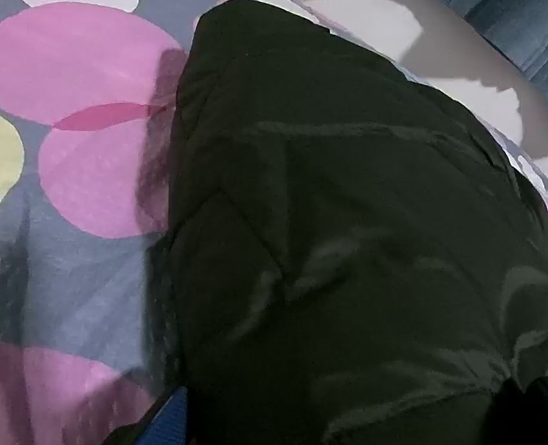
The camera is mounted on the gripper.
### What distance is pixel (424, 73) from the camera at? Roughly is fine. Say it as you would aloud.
seventy-three centimetres

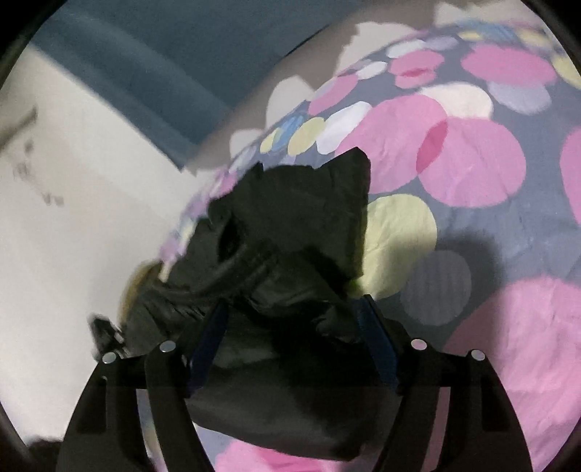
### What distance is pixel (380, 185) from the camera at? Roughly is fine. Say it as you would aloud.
twenty centimetres

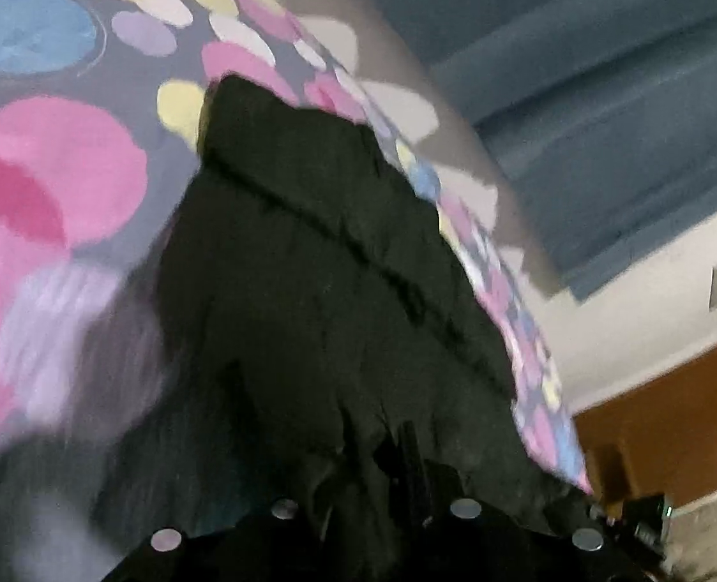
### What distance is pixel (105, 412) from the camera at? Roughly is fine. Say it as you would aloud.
twelve centimetres

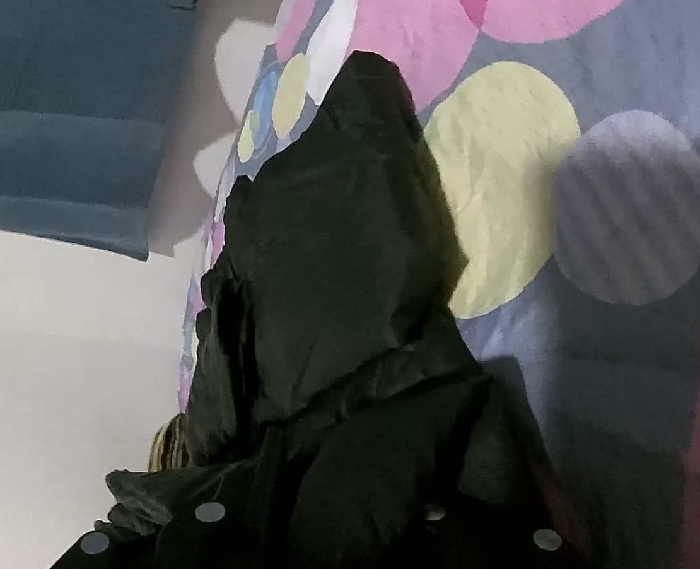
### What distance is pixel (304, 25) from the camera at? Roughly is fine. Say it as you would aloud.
thirty-three centimetres

